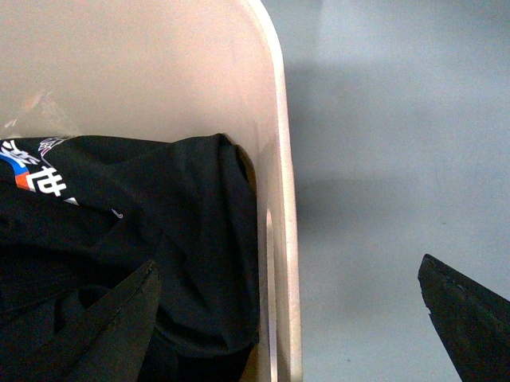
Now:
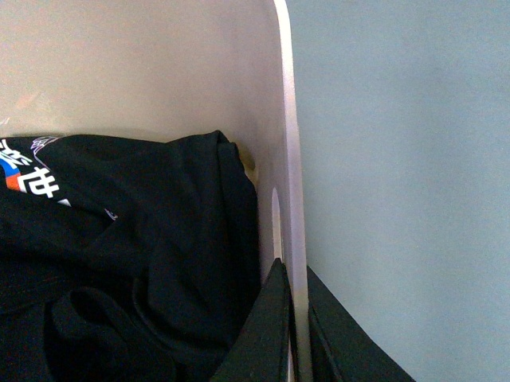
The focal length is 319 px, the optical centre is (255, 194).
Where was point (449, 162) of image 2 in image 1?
[461, 117]
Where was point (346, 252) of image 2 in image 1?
[342, 213]
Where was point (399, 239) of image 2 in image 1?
[401, 201]
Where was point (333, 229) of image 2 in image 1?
[330, 187]
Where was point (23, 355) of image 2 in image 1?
out of view
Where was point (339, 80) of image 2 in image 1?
[344, 20]
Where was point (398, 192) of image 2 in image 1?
[403, 148]
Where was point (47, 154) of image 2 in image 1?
moved
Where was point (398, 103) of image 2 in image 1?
[410, 48]
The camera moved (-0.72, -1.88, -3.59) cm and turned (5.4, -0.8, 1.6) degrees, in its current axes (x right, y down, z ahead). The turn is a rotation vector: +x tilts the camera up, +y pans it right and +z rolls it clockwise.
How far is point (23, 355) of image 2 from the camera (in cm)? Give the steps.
Same point in image 1: out of view, so can't triangulate
Depth by eye ≈ 20.6 cm
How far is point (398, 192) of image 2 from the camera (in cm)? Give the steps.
Same point in image 1: (403, 148)
Lens distortion: small
Without the rotation = (403, 148) rotated by (-5.4, 0.8, -1.6) degrees = (406, 174)
Parallax in y = 174 − 192 = -18 px
Pixels from centre = 174 − 194 = -20 px
Depth = (focal length × move down − pixels from centre × move ahead) / parallax = (319 × (-1.88) − (-20) × (-3.59)) / (-18) = (-599.72 − 71.8) / (-18) = -671.52 / (-18) = 37.3 cm
